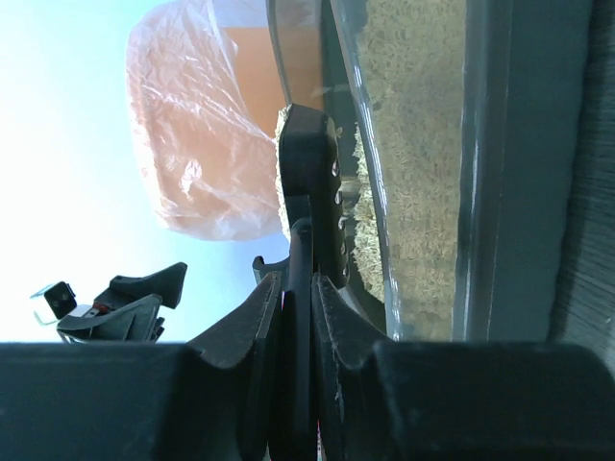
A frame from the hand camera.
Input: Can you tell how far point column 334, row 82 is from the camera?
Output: ~0.361m
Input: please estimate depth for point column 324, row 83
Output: ~0.363m
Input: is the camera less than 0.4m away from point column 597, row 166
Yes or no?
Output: yes
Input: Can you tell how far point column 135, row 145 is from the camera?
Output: ~0.357m
